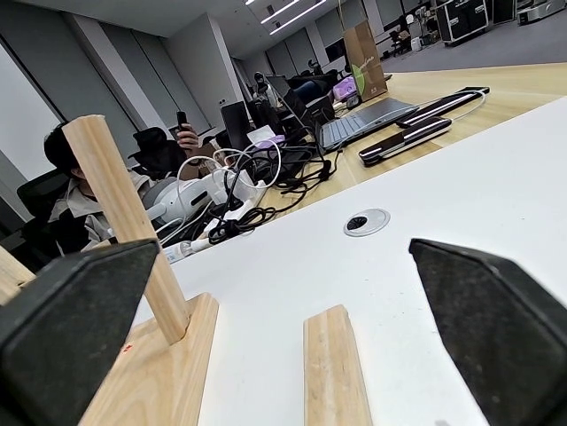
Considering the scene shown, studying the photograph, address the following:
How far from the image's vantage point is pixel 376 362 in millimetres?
187

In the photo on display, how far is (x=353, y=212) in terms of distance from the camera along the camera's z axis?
0.380 metres

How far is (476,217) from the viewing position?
258 mm

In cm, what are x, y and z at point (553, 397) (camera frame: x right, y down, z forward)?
(4.6, 2.9, 4.4)

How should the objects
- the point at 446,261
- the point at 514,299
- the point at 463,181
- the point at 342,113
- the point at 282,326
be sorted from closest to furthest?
the point at 514,299
the point at 446,261
the point at 282,326
the point at 463,181
the point at 342,113

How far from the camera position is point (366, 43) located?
1.070 meters

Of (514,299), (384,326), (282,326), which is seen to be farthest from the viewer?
(282,326)

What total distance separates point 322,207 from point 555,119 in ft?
1.035

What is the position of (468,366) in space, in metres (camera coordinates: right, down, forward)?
(0.046, 0.034, 0.066)

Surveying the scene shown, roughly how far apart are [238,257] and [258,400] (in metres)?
0.242

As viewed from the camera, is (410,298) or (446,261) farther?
(410,298)

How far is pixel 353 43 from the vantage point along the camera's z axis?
3.571ft

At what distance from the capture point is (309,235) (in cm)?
38.2

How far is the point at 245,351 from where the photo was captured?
0.252 meters

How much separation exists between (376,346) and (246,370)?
114mm

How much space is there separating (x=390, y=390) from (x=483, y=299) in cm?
13.9

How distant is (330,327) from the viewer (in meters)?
0.204

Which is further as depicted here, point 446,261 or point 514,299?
point 446,261

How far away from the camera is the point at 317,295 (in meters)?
0.271

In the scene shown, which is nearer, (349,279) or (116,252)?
(116,252)

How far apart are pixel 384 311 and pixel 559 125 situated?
330 mm

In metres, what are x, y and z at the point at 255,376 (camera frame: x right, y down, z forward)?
(-0.023, 0.123, 0.225)

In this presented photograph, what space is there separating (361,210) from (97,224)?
44.12 inches
